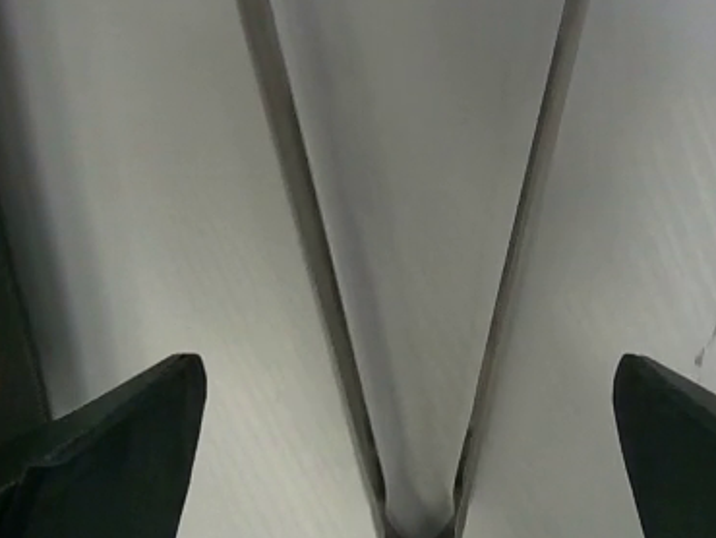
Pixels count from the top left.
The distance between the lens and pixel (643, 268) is 0.210 metres.
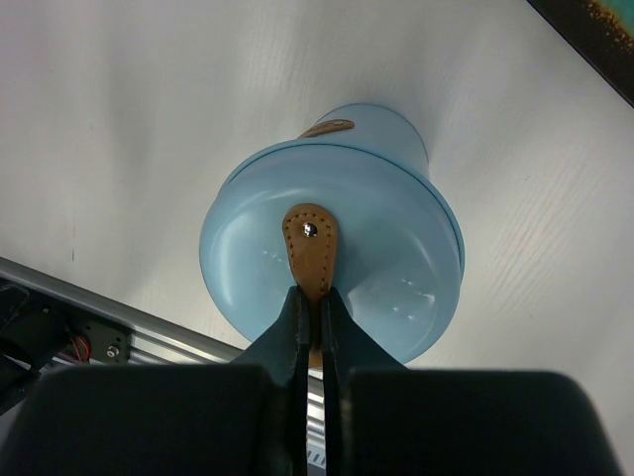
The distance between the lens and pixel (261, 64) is 0.297 metres.
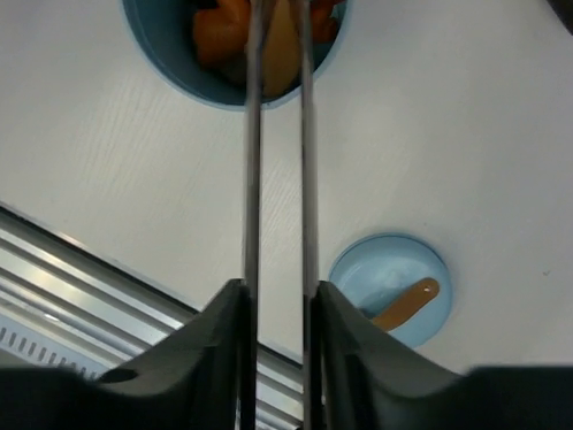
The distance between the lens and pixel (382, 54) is 0.344 metres.
